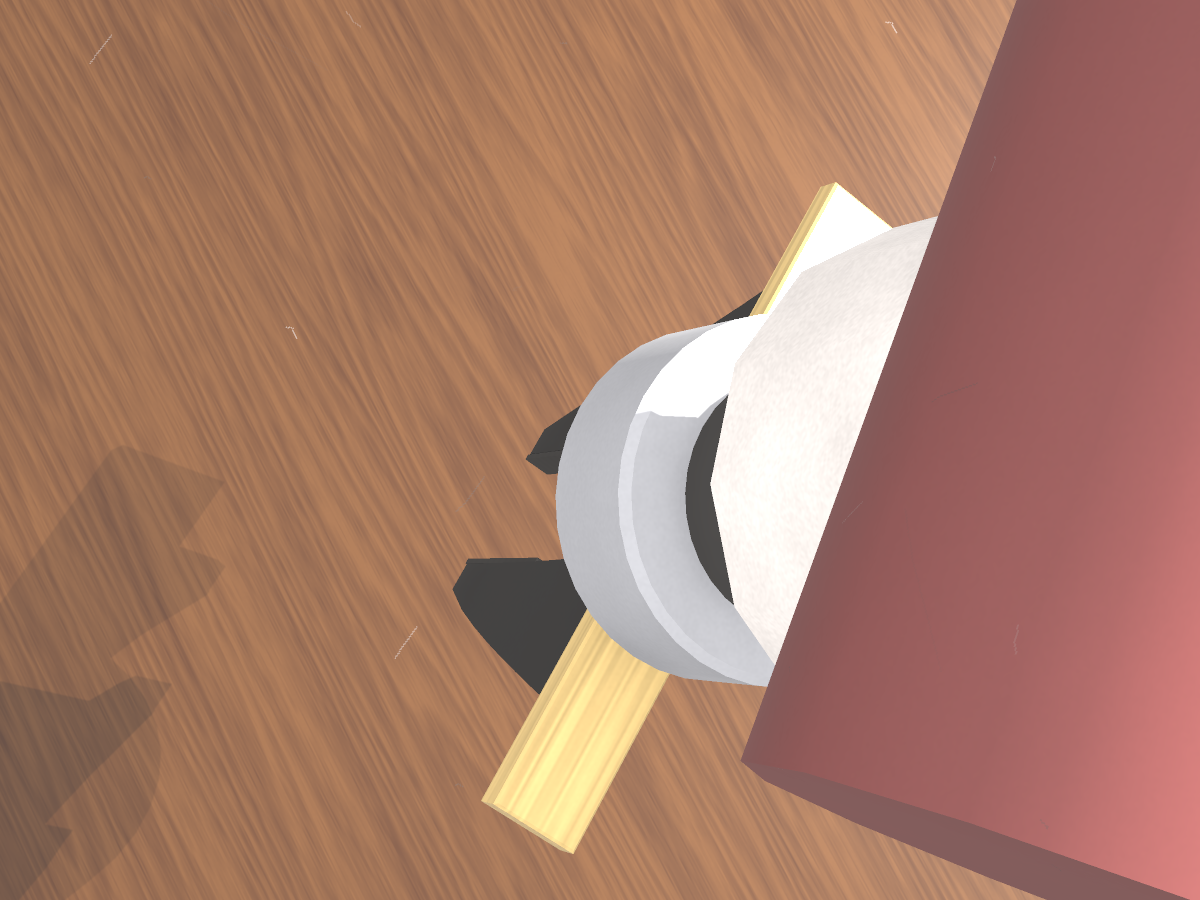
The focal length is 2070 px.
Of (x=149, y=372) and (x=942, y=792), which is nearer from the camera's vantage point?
(x=942, y=792)

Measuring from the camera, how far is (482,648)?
0.517 m

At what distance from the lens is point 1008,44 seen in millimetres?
231

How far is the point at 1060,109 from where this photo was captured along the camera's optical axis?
0.209 m

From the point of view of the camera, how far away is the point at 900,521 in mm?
202

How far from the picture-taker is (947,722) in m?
0.188

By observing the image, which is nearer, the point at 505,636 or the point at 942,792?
the point at 942,792

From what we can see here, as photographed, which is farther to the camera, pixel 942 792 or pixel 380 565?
pixel 380 565

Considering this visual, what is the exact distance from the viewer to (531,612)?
37.4 centimetres

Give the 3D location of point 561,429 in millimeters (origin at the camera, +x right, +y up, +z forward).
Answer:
(-8, 4, 421)

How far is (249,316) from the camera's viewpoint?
53.2 cm

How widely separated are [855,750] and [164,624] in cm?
35.0

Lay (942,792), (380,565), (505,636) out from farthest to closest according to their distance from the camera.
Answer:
(380,565), (505,636), (942,792)

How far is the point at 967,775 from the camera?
7.23 inches

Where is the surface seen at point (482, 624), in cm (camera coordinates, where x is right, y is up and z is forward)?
(-2.2, -3.3, 39.3)

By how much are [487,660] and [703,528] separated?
215 millimetres

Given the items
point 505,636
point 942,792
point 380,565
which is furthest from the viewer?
point 380,565

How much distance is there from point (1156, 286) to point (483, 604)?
0.741ft

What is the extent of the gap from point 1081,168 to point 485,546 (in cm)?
33.1

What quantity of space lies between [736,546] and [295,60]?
0.314 m

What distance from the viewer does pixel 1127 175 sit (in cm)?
19.8

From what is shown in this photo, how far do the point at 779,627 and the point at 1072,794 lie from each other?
9.0cm

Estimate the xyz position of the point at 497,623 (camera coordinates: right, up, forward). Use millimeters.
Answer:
(-19, -32, 386)
